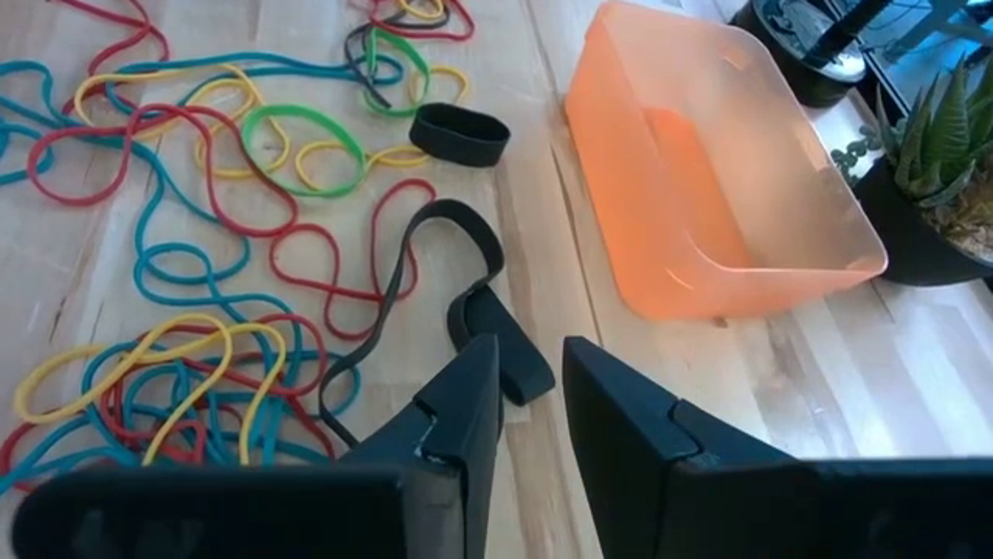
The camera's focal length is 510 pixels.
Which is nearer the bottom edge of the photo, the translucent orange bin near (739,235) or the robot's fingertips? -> the robot's fingertips
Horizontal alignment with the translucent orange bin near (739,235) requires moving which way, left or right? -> right
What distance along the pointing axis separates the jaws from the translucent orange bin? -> approximately 22.4cm
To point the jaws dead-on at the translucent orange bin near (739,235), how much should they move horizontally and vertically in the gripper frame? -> 15.0cm right and 3.5cm down
